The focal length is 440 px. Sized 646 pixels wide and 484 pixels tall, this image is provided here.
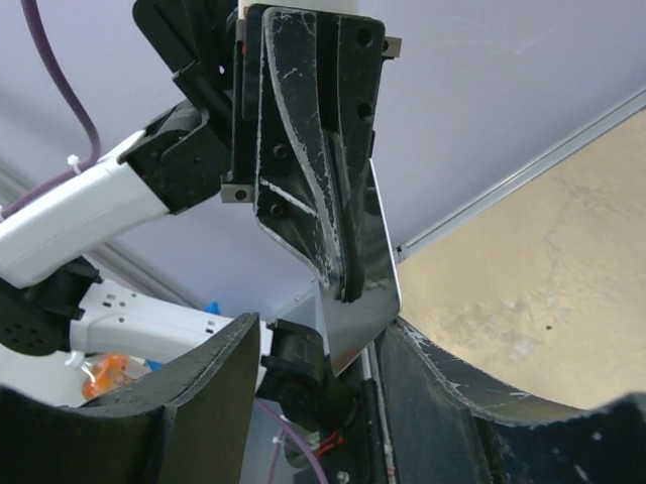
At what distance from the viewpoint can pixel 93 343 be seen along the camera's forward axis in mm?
426

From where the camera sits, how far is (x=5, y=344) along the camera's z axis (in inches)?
16.23

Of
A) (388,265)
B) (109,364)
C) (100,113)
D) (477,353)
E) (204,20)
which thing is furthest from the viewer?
(109,364)

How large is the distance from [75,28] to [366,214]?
21.63 inches

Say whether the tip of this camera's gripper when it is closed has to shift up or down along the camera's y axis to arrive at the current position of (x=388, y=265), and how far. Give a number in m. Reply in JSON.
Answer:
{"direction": "up", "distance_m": 0.019}

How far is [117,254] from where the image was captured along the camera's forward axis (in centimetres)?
73.7

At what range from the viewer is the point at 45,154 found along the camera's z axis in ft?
2.101

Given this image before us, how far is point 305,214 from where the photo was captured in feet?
0.660

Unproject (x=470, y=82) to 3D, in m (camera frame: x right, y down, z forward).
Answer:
(0.205, -0.222, 0.608)

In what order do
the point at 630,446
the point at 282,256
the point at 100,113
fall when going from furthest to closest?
the point at 282,256
the point at 100,113
the point at 630,446

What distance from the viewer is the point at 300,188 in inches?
8.06

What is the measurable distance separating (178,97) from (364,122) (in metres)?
0.475

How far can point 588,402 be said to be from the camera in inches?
14.56

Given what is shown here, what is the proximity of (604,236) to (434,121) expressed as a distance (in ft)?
0.919

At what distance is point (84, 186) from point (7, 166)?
0.439 m

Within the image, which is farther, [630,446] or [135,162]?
[135,162]

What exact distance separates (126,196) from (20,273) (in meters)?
0.138

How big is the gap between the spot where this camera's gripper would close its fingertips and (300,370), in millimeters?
326

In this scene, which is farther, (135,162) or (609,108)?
(609,108)

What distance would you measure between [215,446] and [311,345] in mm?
408

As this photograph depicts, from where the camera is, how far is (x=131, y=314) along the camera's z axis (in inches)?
17.05

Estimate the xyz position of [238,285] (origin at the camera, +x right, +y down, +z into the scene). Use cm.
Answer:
(-15.5, 8.1, 80.6)

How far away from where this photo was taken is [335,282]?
0.167 meters

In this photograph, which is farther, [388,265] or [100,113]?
[100,113]

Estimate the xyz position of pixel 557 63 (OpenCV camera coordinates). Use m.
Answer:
(0.320, -0.244, 0.595)

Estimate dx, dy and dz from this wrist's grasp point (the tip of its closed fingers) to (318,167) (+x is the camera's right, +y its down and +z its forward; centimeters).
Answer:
(0.0, -5.8, 3.1)

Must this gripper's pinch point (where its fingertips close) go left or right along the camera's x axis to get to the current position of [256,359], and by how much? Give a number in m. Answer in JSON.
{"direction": "left", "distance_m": 0.019}
